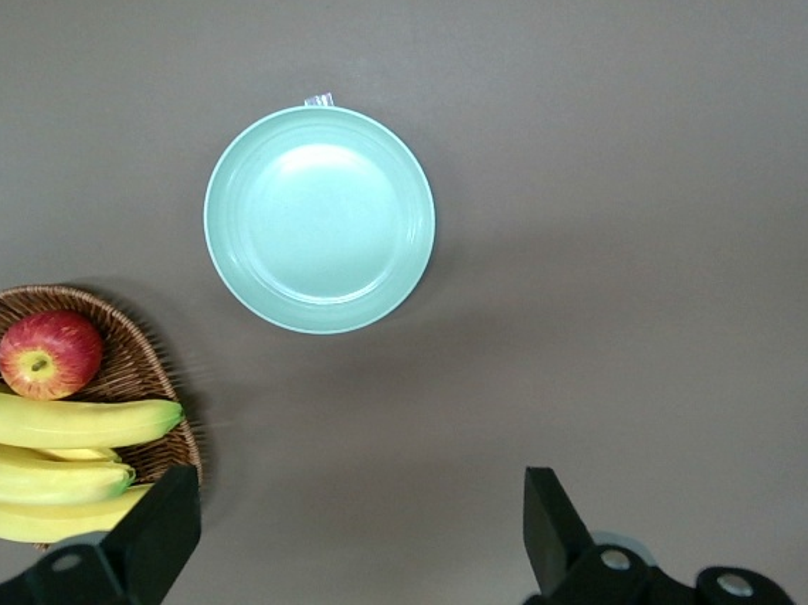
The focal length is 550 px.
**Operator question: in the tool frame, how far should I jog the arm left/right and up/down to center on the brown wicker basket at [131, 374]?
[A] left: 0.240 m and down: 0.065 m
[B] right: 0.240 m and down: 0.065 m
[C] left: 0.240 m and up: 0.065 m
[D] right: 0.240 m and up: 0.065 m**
[A] left: 0.240 m and down: 0.065 m

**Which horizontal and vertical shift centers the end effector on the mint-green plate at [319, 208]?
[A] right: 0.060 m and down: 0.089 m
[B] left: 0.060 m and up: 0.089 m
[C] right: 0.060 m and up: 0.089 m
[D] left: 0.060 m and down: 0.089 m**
[B] left: 0.060 m and up: 0.089 m

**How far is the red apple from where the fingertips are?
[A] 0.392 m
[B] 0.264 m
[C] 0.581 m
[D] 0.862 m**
[A] 0.392 m

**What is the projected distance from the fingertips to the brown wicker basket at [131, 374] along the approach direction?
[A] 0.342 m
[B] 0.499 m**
[A] 0.342 m

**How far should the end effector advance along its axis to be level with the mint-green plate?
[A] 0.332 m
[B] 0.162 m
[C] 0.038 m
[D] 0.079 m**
[A] 0.332 m

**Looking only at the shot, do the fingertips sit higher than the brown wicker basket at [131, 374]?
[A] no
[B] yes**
[A] no

